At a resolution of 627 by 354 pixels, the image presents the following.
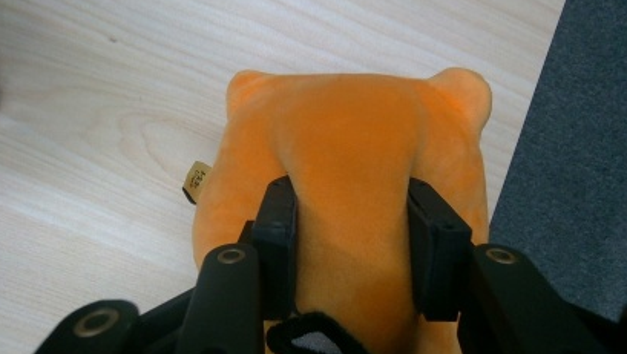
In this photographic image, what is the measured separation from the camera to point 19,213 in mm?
183

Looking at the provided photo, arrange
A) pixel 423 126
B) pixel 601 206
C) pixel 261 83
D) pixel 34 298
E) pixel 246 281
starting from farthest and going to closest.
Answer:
pixel 601 206
pixel 34 298
pixel 261 83
pixel 423 126
pixel 246 281

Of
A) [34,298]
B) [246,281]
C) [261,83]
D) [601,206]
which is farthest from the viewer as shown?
[601,206]

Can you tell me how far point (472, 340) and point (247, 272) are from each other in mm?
49

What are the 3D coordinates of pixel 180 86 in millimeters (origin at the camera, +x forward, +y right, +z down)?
(195, -78, -53)

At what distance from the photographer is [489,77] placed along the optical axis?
210 millimetres

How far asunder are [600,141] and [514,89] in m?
0.94

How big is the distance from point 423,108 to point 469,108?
0.02m

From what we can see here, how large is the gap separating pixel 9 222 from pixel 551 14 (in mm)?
350

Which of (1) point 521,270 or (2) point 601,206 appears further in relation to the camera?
(2) point 601,206

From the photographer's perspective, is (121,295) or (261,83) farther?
(121,295)

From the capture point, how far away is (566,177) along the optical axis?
2.873 ft

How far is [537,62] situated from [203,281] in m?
0.24

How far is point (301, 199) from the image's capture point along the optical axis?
0.285 ft

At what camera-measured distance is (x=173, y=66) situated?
0.20m

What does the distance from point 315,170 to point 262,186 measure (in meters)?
0.02

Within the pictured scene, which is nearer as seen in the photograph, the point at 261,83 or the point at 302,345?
the point at 302,345

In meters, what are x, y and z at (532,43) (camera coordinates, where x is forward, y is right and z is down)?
(0.214, 0.142, -0.087)

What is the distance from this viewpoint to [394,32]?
20.8cm

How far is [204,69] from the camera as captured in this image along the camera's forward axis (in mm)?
197

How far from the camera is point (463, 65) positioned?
210 mm

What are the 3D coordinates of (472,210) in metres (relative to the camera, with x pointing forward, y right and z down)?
(0.112, 0.054, 0.011)

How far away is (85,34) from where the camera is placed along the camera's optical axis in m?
0.19
